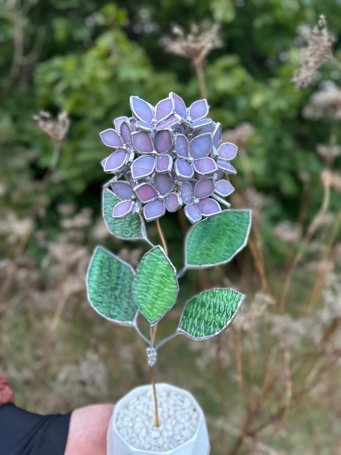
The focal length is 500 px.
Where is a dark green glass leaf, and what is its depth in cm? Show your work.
Pixel: (111, 286)
Opposite edges: (98, 246), (123, 323)
Size in pixels = sqrt((123 - 98)**2 + (323 - 246)**2) = 81 px
Physical size ~ 7.8 cm
Distance = focal length * physical size / size in pixels = 500 * 7.8 / 81 = 48.1 cm
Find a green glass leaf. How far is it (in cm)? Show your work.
Pixel: (155, 285)
Opposite edges: (153, 324), (157, 246)
Size in pixels = sqrt((157 - 153)**2 + (324 - 246)**2) = 78 px
Physical size ~ 6.9 cm
Distance = focal length * physical size / size in pixels = 500 * 6.9 / 78 = 44.2 cm
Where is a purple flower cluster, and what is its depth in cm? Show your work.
Pixel: (168, 160)
Opposite edges: (101, 133), (233, 189)
Size in pixels = sqrt((233 - 101)**2 + (189 - 133)**2) = 143 px
Physical size ~ 12.3 cm
Distance = focal length * physical size / size in pixels = 500 * 12.3 / 143 = 43.0 cm
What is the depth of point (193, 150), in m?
0.427
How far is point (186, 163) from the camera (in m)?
0.421
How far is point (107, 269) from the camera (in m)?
0.495
